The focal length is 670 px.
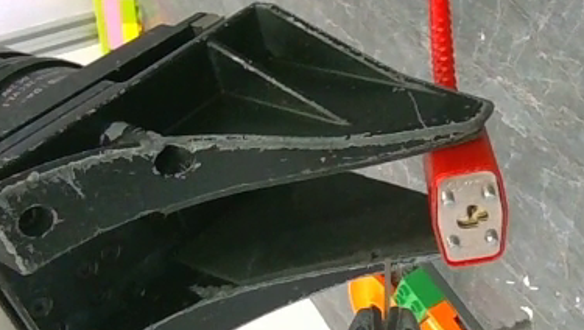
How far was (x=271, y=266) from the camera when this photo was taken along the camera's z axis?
0.642 feet

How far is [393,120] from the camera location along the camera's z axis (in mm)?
175

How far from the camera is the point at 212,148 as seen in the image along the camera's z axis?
0.166 m

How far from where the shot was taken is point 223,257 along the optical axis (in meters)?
0.203

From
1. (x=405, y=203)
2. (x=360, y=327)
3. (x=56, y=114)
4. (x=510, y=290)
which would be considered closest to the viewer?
(x=360, y=327)

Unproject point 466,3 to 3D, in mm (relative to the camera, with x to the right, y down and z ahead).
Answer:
(99, -91, 380)

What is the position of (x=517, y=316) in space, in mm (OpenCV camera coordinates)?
(156, 105, 442)

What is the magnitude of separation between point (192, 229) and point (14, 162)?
2.43 inches

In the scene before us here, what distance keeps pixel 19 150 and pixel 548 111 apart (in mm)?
276

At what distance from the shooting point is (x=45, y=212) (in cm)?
16.1

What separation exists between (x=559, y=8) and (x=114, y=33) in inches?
27.93

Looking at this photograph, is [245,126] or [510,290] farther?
[510,290]

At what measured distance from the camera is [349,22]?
1.620 feet

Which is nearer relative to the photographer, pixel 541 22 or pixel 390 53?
pixel 541 22

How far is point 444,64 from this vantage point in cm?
20.1

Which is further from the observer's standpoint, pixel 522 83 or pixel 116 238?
pixel 522 83

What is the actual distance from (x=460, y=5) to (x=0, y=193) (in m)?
0.299

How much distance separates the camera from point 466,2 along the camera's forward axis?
1.246 feet

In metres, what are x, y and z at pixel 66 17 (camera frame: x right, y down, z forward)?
(-0.282, -0.184, 0.935)

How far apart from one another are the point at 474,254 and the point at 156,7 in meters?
0.745

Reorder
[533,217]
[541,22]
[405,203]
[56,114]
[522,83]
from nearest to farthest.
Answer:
[56,114], [405,203], [541,22], [522,83], [533,217]

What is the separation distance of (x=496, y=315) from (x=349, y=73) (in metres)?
0.327

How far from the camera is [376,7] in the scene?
1.501 feet
